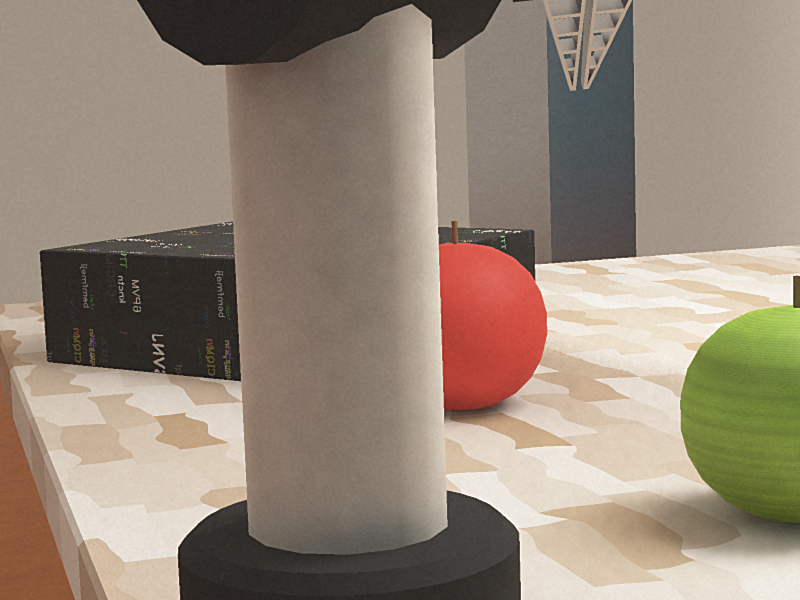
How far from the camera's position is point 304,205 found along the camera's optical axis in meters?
0.356

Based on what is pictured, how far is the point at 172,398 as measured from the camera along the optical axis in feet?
2.400

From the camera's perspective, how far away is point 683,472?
1.856ft

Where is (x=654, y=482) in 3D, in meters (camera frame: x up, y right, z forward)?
(-0.065, 0.091, 0.553)

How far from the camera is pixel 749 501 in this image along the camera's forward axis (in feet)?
1.590

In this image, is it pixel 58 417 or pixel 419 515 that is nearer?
pixel 419 515

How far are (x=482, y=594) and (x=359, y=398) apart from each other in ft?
0.178

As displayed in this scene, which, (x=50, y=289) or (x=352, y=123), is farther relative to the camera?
(x=50, y=289)

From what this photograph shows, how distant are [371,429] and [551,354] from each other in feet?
1.493

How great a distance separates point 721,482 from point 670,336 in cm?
37.0

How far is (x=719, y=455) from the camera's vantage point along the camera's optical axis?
1.581ft

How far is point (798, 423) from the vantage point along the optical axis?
0.465 metres

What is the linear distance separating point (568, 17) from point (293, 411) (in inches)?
26.33

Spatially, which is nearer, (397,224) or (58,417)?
(397,224)

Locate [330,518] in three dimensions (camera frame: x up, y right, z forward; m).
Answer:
(-0.051, -0.016, 0.366)

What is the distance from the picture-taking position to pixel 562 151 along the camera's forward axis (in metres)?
2.019

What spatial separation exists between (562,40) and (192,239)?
0.304 metres

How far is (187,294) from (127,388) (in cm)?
5.6

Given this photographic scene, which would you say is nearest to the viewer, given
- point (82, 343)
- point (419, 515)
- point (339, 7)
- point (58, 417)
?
point (339, 7)

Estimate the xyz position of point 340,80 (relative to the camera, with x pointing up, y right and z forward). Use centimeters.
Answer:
(5.0, -1.3, 35.1)

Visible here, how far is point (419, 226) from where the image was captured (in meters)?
0.366

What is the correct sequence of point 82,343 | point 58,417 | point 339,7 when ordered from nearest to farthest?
1. point 339,7
2. point 58,417
3. point 82,343

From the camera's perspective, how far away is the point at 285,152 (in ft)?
1.165
